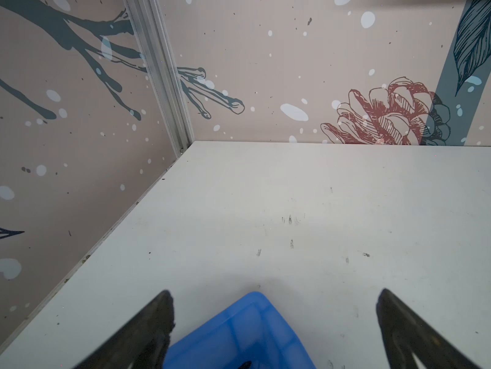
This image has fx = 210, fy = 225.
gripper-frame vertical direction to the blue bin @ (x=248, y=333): Down.
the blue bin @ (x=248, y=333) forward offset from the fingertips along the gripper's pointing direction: 2.1cm.
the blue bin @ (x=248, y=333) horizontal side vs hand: Left.
